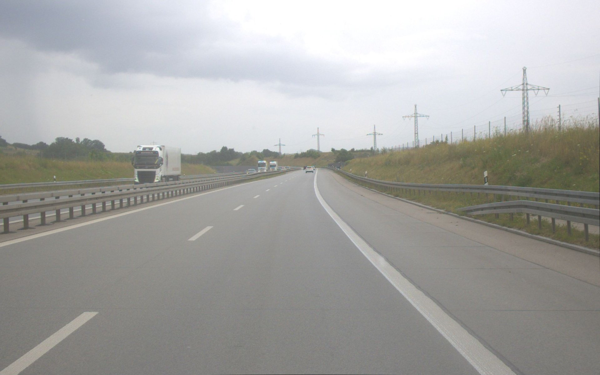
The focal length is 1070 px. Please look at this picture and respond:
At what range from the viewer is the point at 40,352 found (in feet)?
29.2

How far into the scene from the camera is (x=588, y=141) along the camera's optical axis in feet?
132

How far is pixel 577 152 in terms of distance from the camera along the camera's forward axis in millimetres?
40368

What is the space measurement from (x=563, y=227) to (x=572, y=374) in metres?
16.2

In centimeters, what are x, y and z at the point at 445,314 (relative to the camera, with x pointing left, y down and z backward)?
(-158, 139, -1146)

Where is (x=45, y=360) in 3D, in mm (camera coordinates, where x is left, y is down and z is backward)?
(1993, 1390, -8461)

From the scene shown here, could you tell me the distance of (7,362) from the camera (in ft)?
27.4

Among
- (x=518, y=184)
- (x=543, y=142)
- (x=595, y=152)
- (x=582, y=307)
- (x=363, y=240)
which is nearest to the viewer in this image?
(x=582, y=307)

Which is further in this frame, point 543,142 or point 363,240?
point 543,142

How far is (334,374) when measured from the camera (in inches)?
315

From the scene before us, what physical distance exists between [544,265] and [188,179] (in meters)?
49.5

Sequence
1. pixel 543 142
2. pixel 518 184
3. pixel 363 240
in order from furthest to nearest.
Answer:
pixel 543 142 > pixel 518 184 > pixel 363 240

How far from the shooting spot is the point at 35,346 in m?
9.20

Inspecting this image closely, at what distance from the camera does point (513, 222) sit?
28211mm

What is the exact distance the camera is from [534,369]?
831cm

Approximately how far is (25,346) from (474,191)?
3774 cm

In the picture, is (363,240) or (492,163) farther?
(492,163)

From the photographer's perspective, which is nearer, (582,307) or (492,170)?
(582,307)

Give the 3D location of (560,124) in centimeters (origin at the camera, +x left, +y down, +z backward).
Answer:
(-1138, -256, -4650)

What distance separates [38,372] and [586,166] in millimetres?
32603

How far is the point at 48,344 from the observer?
9228 mm

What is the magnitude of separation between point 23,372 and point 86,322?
2.67 meters

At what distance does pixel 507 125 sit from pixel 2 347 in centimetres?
4482
